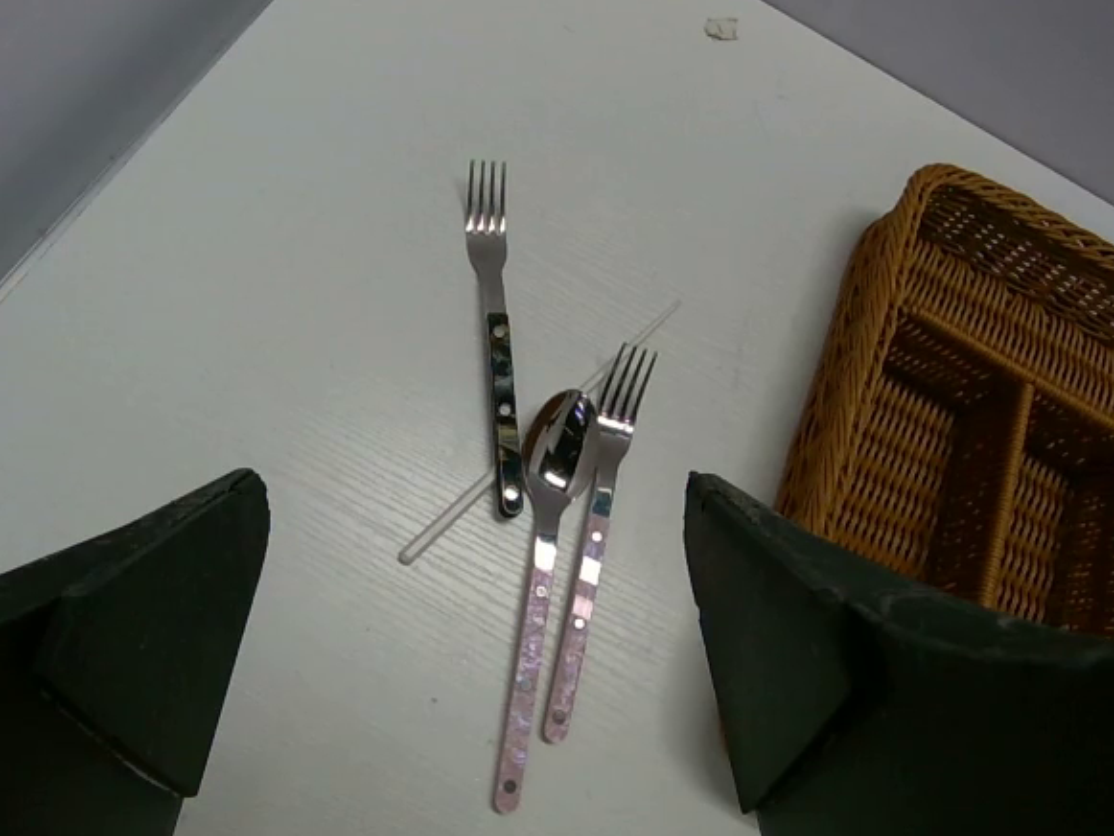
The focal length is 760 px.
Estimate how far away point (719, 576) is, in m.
0.124
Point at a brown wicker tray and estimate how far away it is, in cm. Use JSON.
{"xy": [959, 453], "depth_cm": 46.0}
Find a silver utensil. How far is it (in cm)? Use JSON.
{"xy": [558, 440], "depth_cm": 40.0}
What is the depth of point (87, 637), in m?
0.086
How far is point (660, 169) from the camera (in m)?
0.500
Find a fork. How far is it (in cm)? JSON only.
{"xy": [622, 395], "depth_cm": 43.8}
